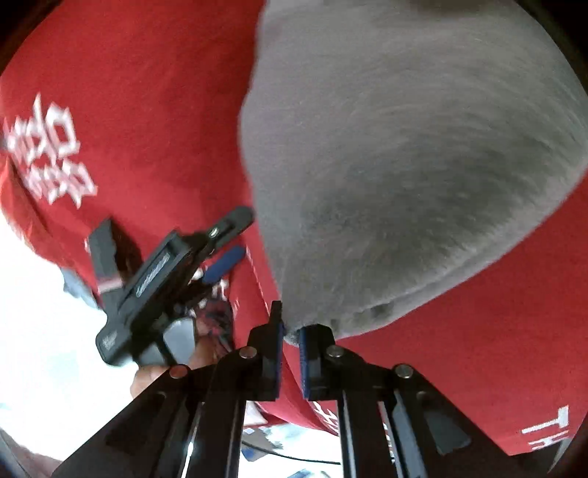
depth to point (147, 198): 35.5 cm.
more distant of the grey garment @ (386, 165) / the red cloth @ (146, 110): The red cloth.
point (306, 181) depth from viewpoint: 15.9 cm.
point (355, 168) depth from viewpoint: 11.9 cm.
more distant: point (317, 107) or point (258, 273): Point (258, 273).
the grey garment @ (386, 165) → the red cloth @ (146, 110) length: 30.7 cm.
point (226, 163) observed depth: 34.4 cm.
